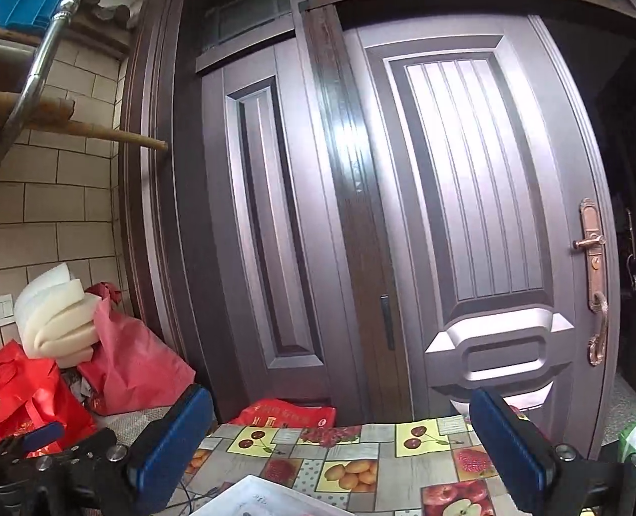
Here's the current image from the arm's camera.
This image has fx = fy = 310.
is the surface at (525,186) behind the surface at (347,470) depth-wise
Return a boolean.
True
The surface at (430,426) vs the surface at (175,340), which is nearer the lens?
The surface at (430,426).
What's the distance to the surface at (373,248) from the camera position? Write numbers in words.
Seventy-seven centimetres.
